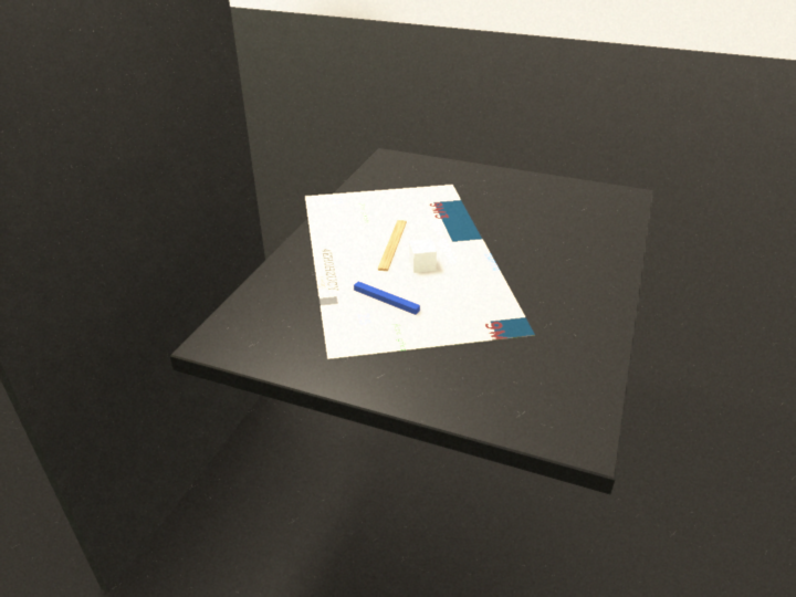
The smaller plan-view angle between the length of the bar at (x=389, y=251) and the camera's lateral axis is 79 degrees.
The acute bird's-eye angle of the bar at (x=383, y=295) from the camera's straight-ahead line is 57 degrees.
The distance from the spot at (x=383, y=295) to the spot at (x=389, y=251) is 131 mm.
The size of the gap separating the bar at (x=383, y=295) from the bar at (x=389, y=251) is 52 mm.
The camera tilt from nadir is 54 degrees.
